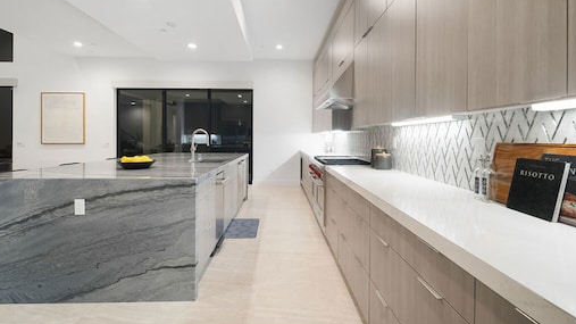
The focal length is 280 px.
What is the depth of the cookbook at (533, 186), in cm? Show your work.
Opposite edges: (545, 159), (532, 216)
Actual span ≈ 23.2 cm
Span in pixels = sqrt((545 - 532)^2 + (216 - 159)^2) = 58 px
Distance from the camera = focal length * actual span / span in pixels = 280 * 23.2 / 58 = 112.0 cm
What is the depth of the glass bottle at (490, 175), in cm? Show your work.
Opposite edges: (489, 154), (493, 201)
Actual span ≈ 23.4 cm
Span in pixels = sqrt((493 - 489)^2 + (201 - 154)^2) = 47 px
Distance from the camera = focal length * actual span / span in pixels = 280 * 23.4 / 47 = 139.4 cm
